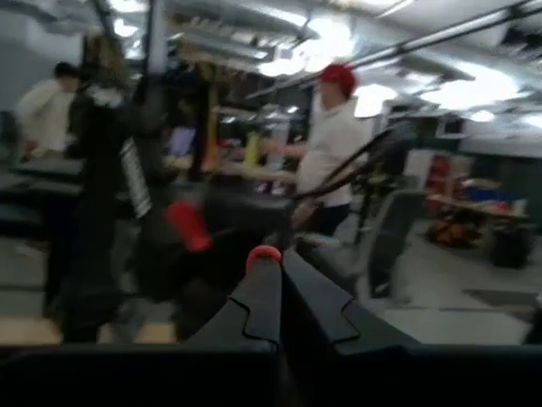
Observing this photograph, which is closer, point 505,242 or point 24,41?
point 24,41

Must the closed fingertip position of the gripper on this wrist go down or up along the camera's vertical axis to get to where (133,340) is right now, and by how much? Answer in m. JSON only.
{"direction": "down", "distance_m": 0.214}

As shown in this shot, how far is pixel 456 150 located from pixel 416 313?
2.971 meters

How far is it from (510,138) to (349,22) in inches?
108.69

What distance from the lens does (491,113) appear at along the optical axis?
5.089 m

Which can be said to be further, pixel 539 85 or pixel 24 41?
pixel 539 85

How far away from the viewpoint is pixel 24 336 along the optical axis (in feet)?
1.874

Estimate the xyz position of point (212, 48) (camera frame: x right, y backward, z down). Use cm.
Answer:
(-73.1, -451.0, -193.1)

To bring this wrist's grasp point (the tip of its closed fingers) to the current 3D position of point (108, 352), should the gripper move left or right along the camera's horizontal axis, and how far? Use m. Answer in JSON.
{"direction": "left", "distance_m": 0.017}

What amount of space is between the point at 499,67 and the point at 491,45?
0.858 feet

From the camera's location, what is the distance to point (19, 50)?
4.103 m

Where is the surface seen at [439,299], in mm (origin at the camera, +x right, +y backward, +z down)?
(1556, -3504, 886)

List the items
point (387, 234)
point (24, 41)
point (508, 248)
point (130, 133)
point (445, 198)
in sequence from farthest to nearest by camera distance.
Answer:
point (445, 198) > point (508, 248) > point (24, 41) > point (387, 234) > point (130, 133)

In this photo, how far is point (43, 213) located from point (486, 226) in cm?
565.1

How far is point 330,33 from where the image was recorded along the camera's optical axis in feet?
13.962

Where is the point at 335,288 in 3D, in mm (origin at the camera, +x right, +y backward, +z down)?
(14, -80, 18)

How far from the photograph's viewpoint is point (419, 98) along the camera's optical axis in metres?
5.063

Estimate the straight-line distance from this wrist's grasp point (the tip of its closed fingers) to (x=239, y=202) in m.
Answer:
0.182

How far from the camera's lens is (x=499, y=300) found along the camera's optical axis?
148.47 inches

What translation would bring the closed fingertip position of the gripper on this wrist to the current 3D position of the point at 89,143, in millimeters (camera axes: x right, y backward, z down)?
(-228, -329, -94)

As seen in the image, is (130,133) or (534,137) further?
(534,137)

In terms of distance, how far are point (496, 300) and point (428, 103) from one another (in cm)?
266.0

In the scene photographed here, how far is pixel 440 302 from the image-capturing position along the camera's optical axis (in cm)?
340.6

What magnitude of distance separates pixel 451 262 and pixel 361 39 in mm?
3007

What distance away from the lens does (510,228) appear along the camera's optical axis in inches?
191.31

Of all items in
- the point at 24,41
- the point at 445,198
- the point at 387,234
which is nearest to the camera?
the point at 387,234

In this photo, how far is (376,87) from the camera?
4.979 m
